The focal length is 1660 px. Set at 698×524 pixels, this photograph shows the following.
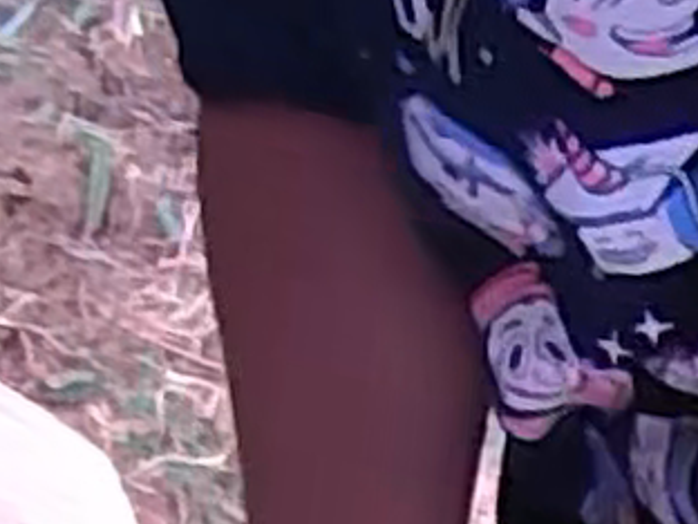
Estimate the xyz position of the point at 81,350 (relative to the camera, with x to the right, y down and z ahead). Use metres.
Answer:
(-0.239, 0.079, 1.474)

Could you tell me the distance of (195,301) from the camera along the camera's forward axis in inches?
59.66

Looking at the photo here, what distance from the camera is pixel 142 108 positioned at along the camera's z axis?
1.60 m

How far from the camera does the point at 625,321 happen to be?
1.016 ft

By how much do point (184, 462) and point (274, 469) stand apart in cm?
96.9

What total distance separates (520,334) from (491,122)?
5.9cm

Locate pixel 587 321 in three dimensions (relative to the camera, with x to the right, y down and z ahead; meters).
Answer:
(0.044, 0.011, 0.319)

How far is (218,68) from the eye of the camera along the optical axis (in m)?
0.51

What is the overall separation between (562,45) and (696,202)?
0.04 meters

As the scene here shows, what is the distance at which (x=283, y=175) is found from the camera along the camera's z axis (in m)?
0.51

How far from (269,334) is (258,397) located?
0.02 m

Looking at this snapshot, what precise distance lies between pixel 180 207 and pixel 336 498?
1.12m

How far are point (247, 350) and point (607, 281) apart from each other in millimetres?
228

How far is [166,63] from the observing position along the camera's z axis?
162.8 cm

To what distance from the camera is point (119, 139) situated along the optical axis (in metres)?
1.59

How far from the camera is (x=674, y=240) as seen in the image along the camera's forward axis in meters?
0.29

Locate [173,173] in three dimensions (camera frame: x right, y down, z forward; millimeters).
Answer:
(-169, -85, 1595)

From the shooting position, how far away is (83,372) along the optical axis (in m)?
1.46
